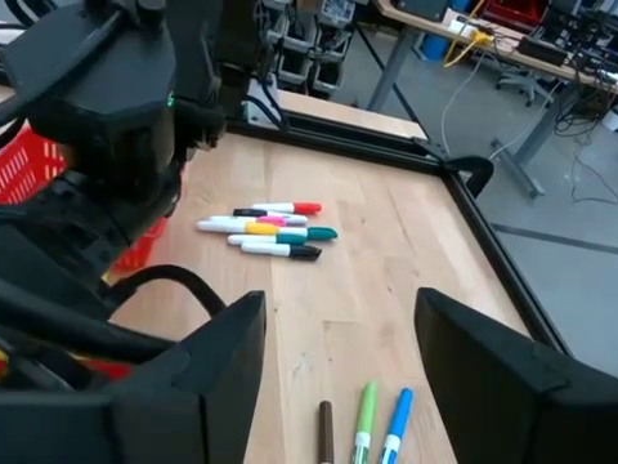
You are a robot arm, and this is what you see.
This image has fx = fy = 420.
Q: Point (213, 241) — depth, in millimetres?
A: about 427 millimeters
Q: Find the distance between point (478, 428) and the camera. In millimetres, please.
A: about 77 millimeters
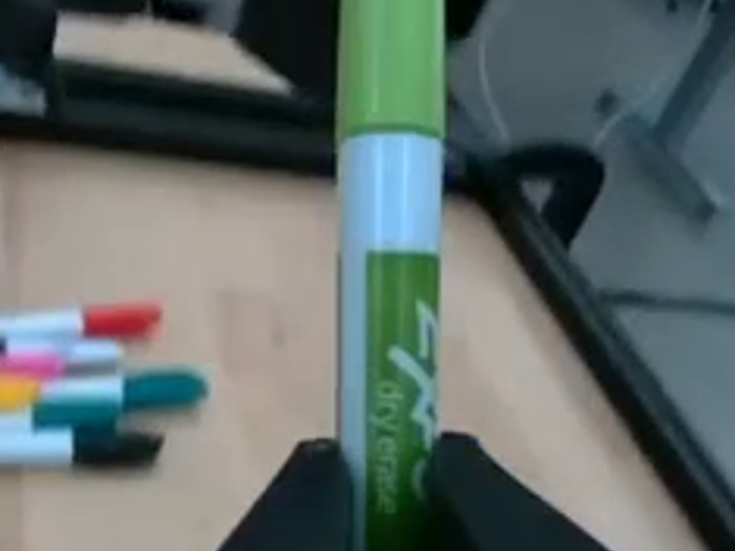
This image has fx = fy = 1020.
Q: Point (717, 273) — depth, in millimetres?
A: about 2706 millimeters
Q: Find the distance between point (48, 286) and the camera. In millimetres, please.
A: about 453 millimeters
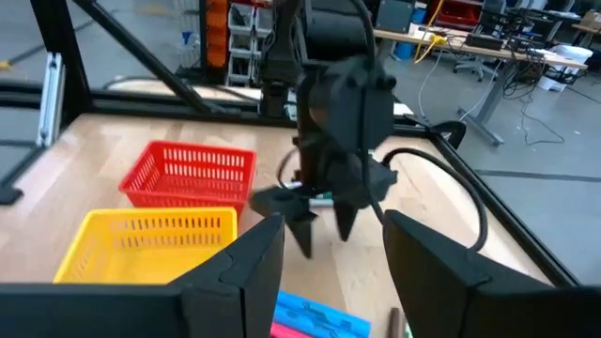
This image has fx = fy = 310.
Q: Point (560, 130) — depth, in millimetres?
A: about 3262 millimeters
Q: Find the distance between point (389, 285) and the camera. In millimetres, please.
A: about 366 millimeters
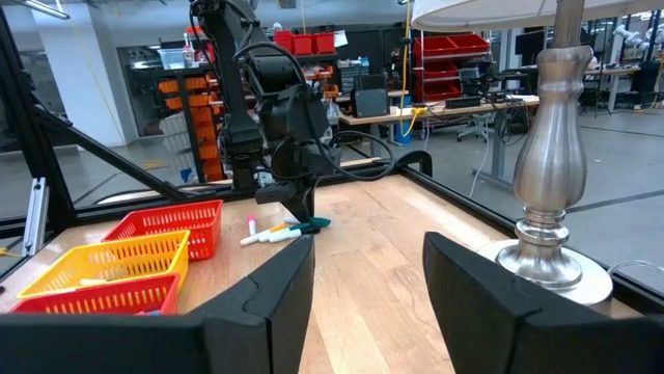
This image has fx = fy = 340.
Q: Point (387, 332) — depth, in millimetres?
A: about 318 millimeters
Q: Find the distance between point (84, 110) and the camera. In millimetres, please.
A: about 4751 millimeters
